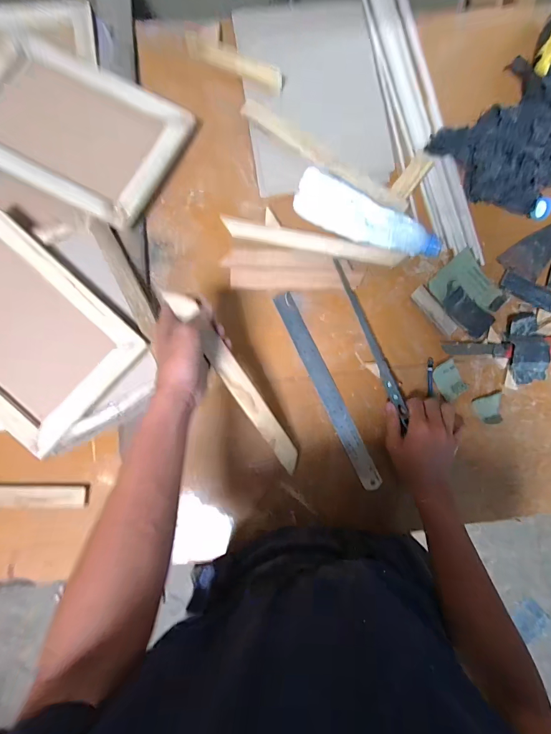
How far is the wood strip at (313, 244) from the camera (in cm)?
53.7
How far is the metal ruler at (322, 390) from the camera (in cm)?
53.5
